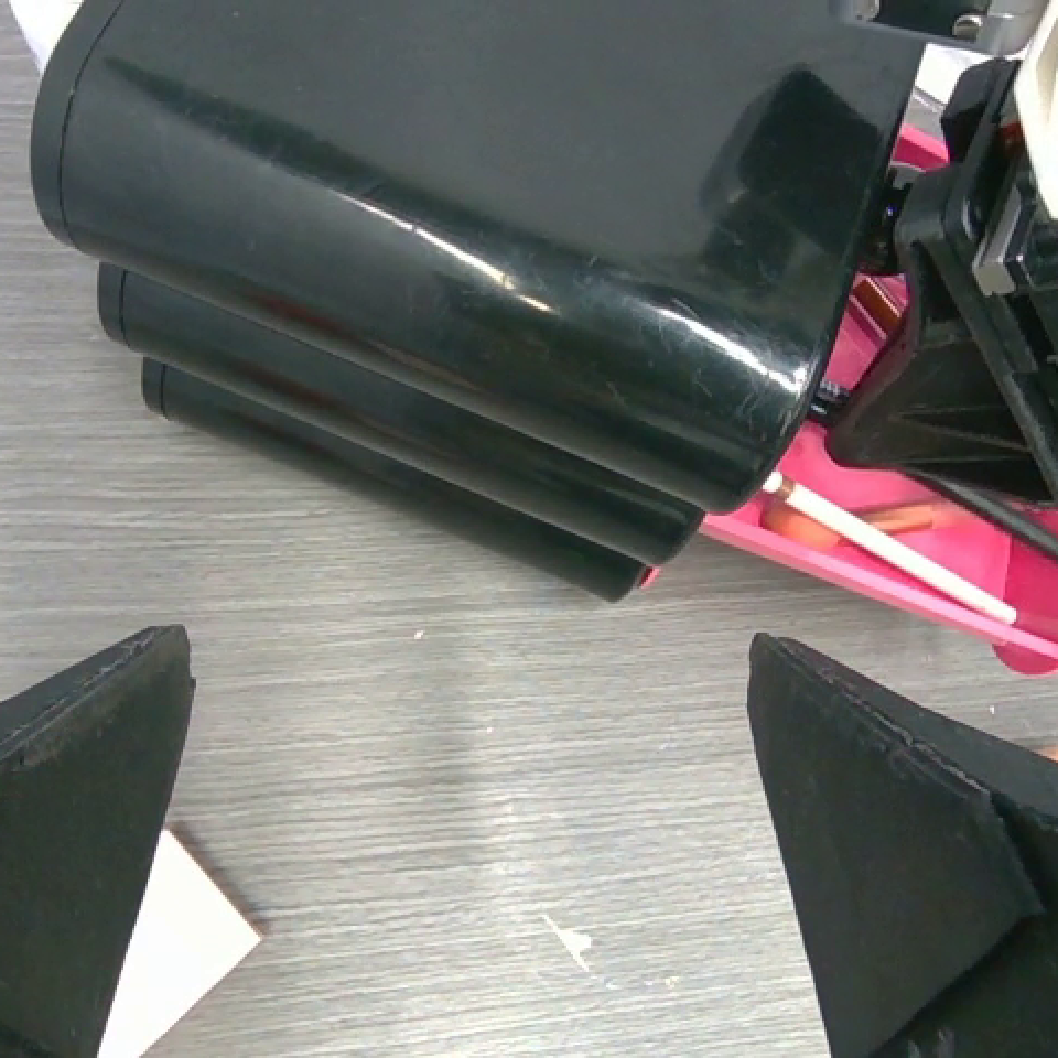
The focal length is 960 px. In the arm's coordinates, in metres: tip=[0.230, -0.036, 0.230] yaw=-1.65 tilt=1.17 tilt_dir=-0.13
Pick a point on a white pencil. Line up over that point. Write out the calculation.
White pencil: at (869, 541)
Where the gripper would land: (407, 753)
Offset right in the image ≈ 0.152 m
Offset up in the image ≈ 0.065 m
Image right, in the arm's axes = (cos(yaw), sin(yaw)) = (cos(-1.65), sin(-1.65)) = (-0.079, -0.997)
Image up, in the arm's axes = (-sin(yaw), cos(yaw)) = (0.997, -0.079)
Move = offset right · image right + offset up · image up = 0.152 · (-0.079, -0.997) + 0.065 · (0.997, -0.079) = (0.053, -0.157) m
Goal = tip + move = (0.230, -0.036) + (0.053, -0.157) = (0.283, -0.193) m
Distance to move = √(0.053² + (-0.157)²) = 0.166 m
Lined up to begin with (within 0.02 m)? 0.166 ≥ 0.02, so no
